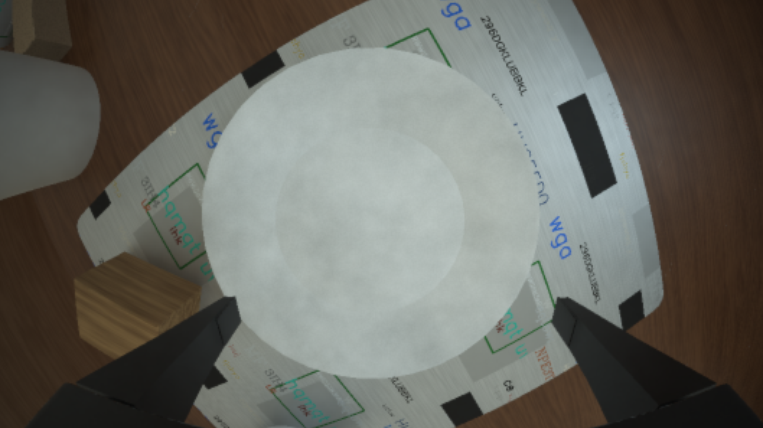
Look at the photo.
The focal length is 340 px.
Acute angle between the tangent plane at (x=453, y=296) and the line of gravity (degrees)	68°
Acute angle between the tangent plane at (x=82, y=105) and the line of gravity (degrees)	2°
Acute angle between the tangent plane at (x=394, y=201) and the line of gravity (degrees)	90°
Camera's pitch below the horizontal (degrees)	79°
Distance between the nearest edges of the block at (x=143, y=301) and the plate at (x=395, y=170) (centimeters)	2.4 cm
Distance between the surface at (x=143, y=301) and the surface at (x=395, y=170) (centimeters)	16.5 cm
